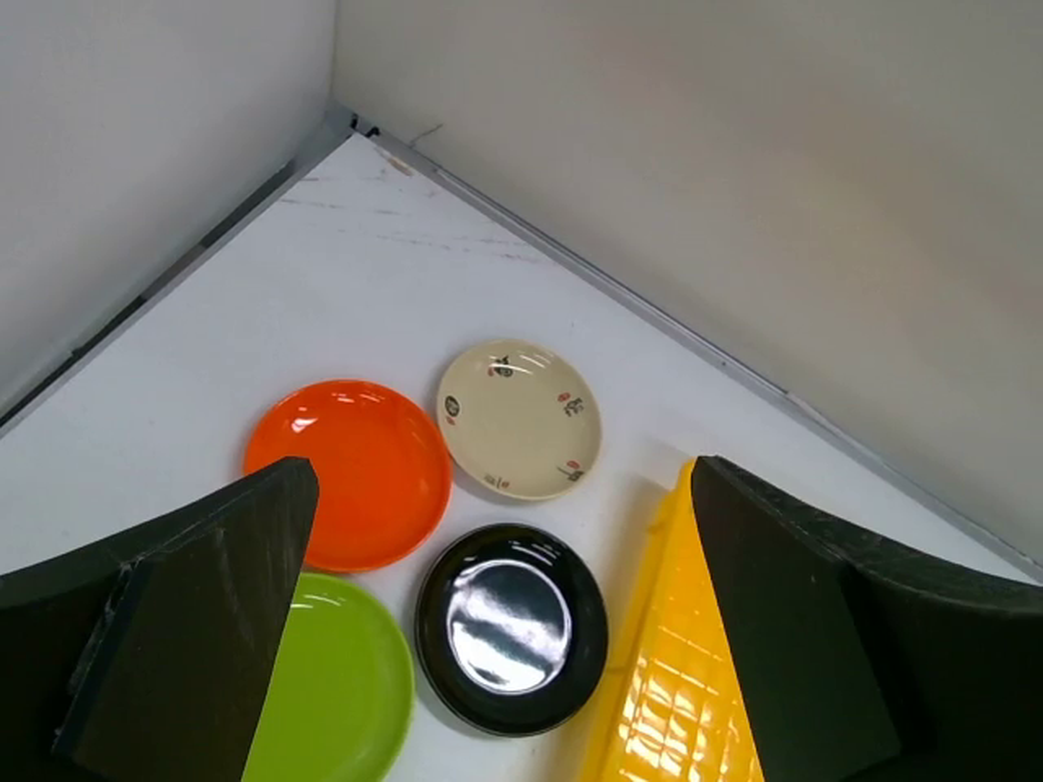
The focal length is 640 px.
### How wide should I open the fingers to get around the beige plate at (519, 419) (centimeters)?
15.0

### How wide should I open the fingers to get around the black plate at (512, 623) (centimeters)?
14.6

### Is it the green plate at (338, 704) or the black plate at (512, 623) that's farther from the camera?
black plate

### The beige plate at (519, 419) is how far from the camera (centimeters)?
56.1

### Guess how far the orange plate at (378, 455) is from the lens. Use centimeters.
49.7

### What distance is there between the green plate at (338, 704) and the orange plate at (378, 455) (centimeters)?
17.7

